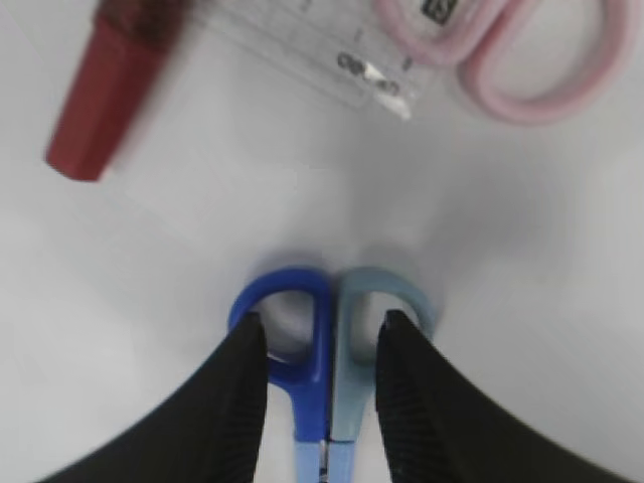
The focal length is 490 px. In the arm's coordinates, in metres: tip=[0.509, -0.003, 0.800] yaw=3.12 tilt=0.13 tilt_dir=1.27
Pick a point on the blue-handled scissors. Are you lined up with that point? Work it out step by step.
Blue-handled scissors: at (324, 343)
Going straight down, the gripper lands at: (319, 318)
Gap right in the image ≈ 0.001 m
Gap up in the image ≈ -0.007 m
Image right, in the arm's axes = (cos(yaw), sin(yaw)) = (cos(3.12), sin(3.12)) = (-1.000, 0.022)
Image up, in the arm's axes = (-sin(yaw), cos(yaw)) = (-0.022, -1.000)
Move = gap right × image right + gap up × image up = 0.001 × (-1.000, 0.022) + (-0.007) × (-0.022, -1.000) = (-0.001, 0.007) m
New position = tip + move = (0.509, -0.003) + (-0.001, 0.007) = (0.508, 0.004) m
Distance to move = √((-0.001)² + 0.007²) = 0.007 m
Lined up (within 0.02 m)? 0.007 < 0.02, so yes
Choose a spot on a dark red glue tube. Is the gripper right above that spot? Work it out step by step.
Dark red glue tube: at (106, 91)
Going straight down, the gripper lands at: (319, 318)
Gap right in the image ≈ -0.040 m
Gap up in the image ≈ 0.057 m
Image right, in the arm's axes = (cos(yaw), sin(yaw)) = (cos(3.12), sin(3.12)) = (-1.000, 0.022)
Image up, in the arm's axes = (-sin(yaw), cos(yaw)) = (-0.022, -1.000)
Move = gap right × image right + gap up × image up = -0.040 × (-1.000, 0.022) + 0.057 × (-0.022, -1.000) = (0.039, -0.058) m
New position = tip + move = (0.509, -0.003) + (0.039, -0.058) = (0.548, -0.061) m
Distance to move = √(0.039² + (-0.058)²) = 0.070 m
Lined up (within 0.02 m)? 0.070 ≥ 0.02, so no
